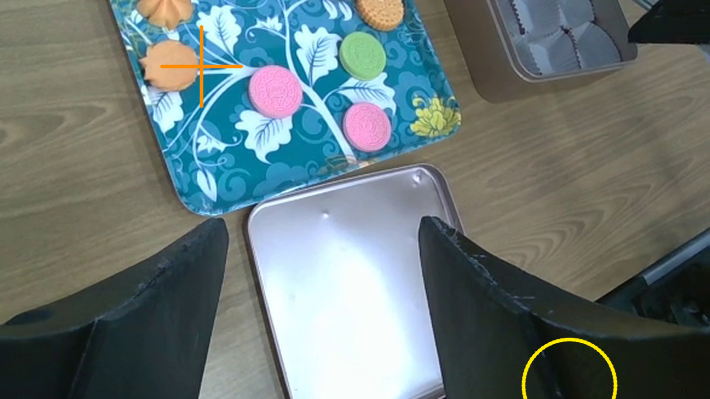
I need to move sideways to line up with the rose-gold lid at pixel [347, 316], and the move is 1.8 cm to the right.
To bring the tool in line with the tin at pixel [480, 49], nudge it right.
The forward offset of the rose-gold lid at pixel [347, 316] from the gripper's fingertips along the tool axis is 6.6 cm.
